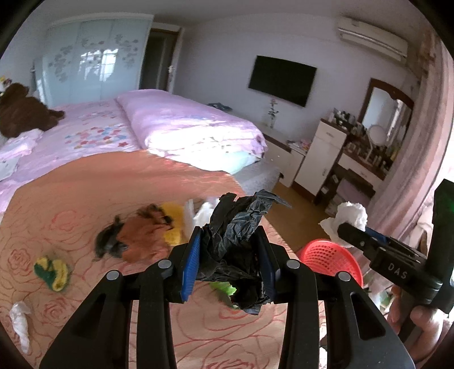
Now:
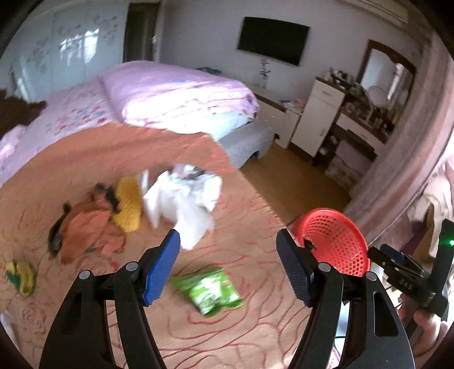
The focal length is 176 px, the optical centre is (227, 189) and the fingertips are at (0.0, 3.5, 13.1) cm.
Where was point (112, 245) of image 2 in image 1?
[162, 254]
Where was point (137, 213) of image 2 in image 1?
[179, 231]
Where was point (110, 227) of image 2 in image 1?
[161, 240]
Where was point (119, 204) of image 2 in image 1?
[172, 223]
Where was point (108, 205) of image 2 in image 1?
[164, 223]
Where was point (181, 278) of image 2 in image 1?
[219, 280]
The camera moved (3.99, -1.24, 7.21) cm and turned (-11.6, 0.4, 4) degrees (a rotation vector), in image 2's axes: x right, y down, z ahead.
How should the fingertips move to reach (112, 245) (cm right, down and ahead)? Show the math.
In image 1: (162, 254)
Lens distortion: too large to triangulate
Depth ≈ 15.1 cm
Right of the camera ≈ -12.2 cm
Down from the camera ≈ 6.0 cm
Offset = (right, down, depth) − fingertips = (-12.2, 6.0, 15.1) − (0.0, 3.5, 13.1) = (-12.2, 2.5, 2.0) cm
Between the fingers? no
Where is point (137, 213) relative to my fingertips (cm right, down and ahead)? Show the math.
In image 1: (179, 231)
Lens distortion: too large to triangulate
Depth ≈ 20.0 cm
Right of the camera ≈ -11.3 cm
Down from the camera ≈ 3.0 cm
Offset = (right, down, depth) − fingertips = (-11.3, 3.0, 20.0) − (0.0, 3.5, 13.1) = (-11.3, -0.5, 6.9) cm
Between the fingers? no
